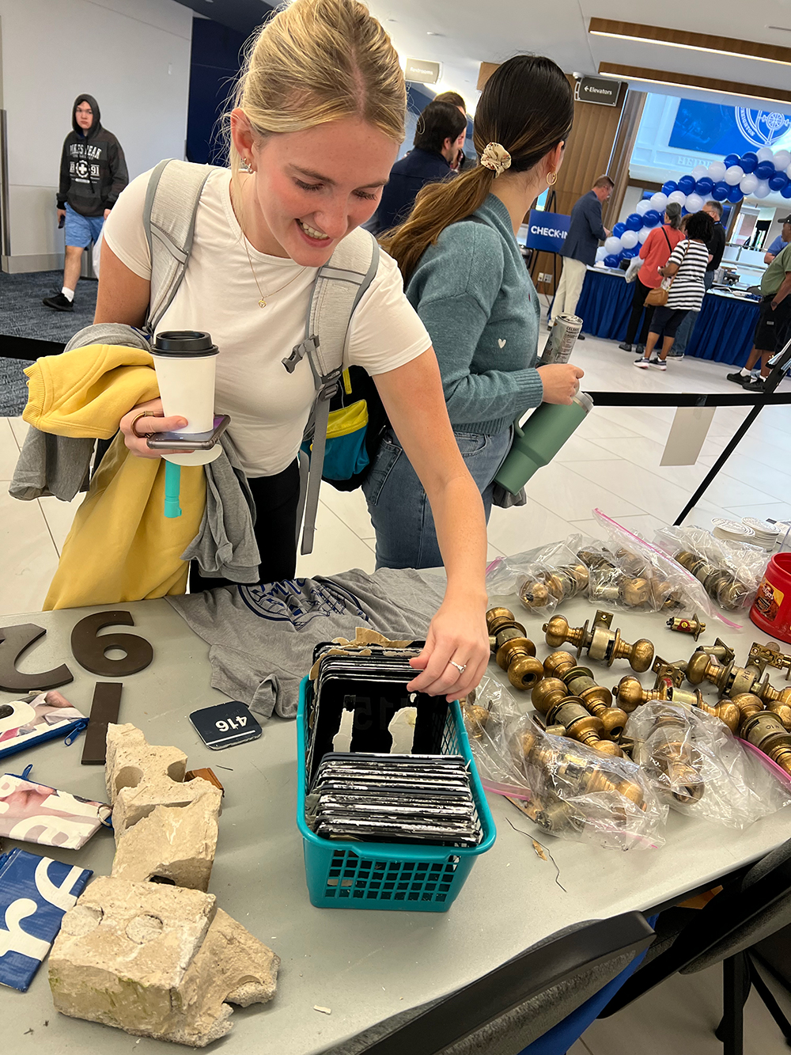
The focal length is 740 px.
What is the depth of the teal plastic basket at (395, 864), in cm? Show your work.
Edges: (310, 683), (311, 903)
True size ≈ 26.3 cm
Size in the image = √((311 − 310)² + (903 − 683)²) = 220 px
Distance = focal length × true size / size in the image = 740 × 26.3 / 220 = 88.5 cm
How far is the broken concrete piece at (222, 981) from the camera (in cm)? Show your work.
Edges: (236, 920), (173, 1041)
True size ≈ 14.5 cm
Size in the image = √((236 − 173)² + (1041 − 920)²) = 136 px
Distance = focal length × true size / size in the image = 740 × 14.5 / 136 = 78.9 cm
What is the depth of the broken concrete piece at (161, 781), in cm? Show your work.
Edges: (118, 724), (118, 840)
True size ≈ 15.4 cm
Size in the image = 840 − 724 = 116 px
Distance = focal length × true size / size in the image = 740 × 15.4 / 116 = 98.2 cm
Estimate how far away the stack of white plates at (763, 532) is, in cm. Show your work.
Edges: (741, 521), (778, 537)
True size ≈ 12.6 cm
Size in the image = √((778 − 741)² + (537 − 521)²) = 40 px
Distance = focal length × true size / size in the image = 740 × 12.6 / 40 = 233.1 cm
